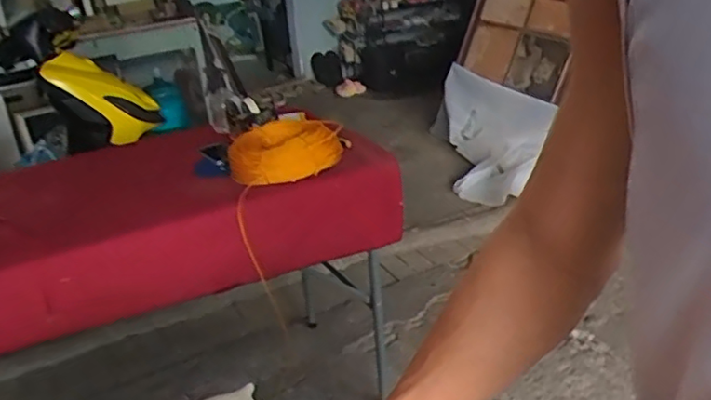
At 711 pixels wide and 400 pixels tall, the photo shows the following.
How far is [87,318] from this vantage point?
1.149 m

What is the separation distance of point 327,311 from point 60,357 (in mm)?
939

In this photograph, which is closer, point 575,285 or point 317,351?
point 575,285

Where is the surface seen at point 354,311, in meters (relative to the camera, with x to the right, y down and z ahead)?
(-0.005, 0.403, 2.234)

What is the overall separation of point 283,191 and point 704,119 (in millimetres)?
1154

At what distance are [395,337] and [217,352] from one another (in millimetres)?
607

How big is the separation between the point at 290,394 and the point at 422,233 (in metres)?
1.046

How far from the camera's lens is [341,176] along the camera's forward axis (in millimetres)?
1385

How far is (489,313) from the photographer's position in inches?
16.15

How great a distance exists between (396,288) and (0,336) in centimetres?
156.2

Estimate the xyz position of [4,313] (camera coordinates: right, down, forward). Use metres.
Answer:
(-0.613, 0.199, 1.073)

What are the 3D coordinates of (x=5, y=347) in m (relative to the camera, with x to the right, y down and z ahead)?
(-0.631, 0.265, 1.108)

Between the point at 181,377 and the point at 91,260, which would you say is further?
the point at 181,377

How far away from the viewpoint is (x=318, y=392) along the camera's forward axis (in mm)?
1832

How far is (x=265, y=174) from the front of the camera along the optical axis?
1.255m

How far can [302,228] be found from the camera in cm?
128.6

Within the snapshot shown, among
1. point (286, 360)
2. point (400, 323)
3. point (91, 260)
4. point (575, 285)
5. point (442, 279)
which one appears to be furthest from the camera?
point (442, 279)

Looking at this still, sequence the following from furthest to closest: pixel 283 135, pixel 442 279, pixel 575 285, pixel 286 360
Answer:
pixel 442 279
pixel 286 360
pixel 283 135
pixel 575 285

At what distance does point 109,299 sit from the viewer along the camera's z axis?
44.39 inches

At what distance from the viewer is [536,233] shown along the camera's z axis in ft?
1.233

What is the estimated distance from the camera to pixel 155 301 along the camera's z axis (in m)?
1.190

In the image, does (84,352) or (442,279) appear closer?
(84,352)

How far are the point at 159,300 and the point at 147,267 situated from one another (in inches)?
3.63
